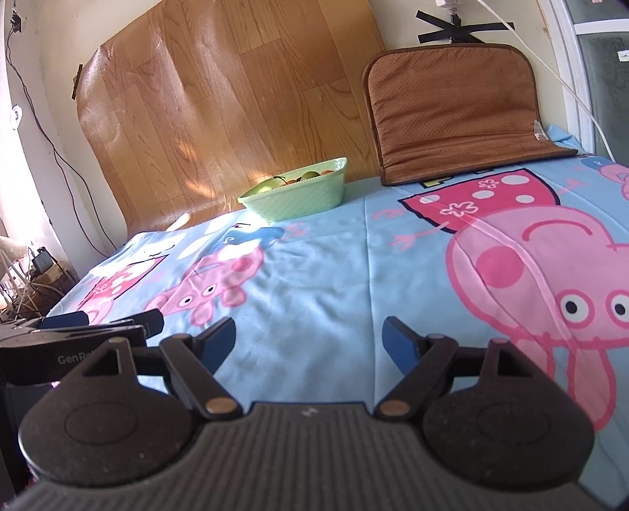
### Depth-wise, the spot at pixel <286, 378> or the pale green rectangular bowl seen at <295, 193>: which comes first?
The spot at pixel <286, 378> is in front.

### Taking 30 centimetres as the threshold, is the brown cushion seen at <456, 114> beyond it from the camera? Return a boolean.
true

